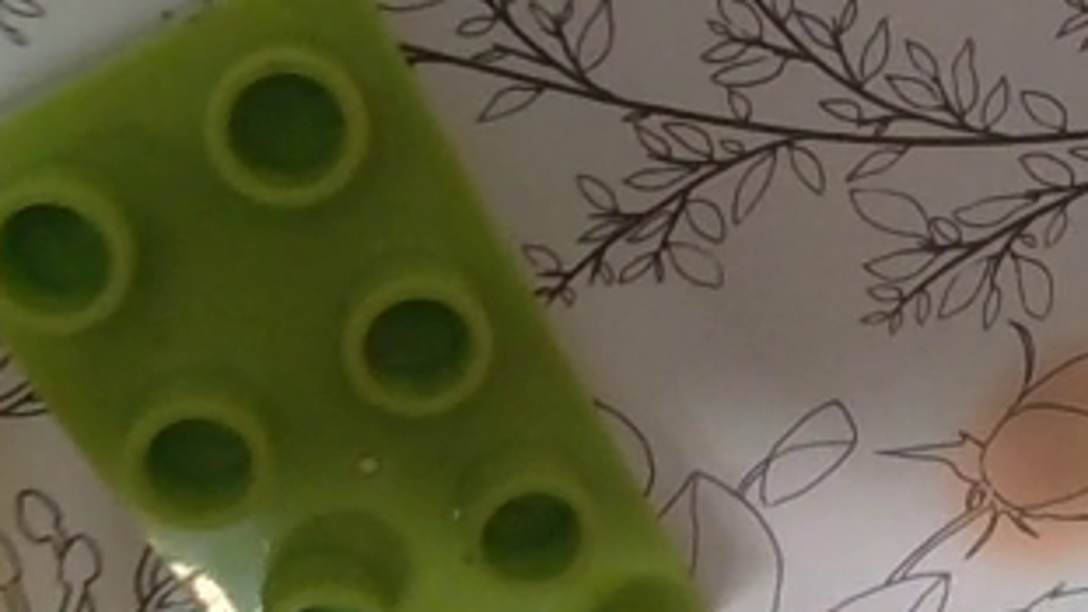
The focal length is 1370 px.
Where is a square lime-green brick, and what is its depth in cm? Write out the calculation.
Position in the image: (225, 246)
Edges: (149, 528), (542, 311)
Apparent size = √((542 - 149)² + (528 - 311)²) = 449 px
Physical size ≈ 2.9 cm
Depth = focal length · physical size / apparent size = 1370 · 2.9 / 449 = 8.8 cm
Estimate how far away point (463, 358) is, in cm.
8.8
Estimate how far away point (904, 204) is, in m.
0.105
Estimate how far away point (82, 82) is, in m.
0.083
